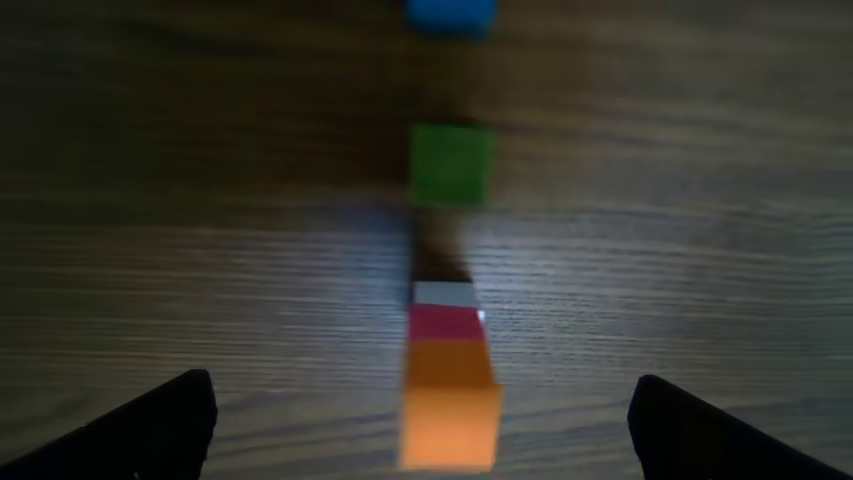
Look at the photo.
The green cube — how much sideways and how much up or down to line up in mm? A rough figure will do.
right: 7 mm, then up: 34 mm
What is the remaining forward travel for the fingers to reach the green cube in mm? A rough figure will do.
70 mm
